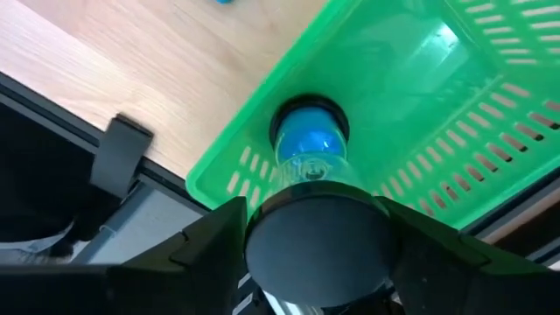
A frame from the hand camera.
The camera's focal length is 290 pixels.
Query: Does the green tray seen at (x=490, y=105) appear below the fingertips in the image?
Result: No.
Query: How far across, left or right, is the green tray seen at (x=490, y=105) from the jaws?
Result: Right 10.6 centimetres.
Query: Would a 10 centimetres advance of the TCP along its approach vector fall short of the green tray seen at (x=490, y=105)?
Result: No.
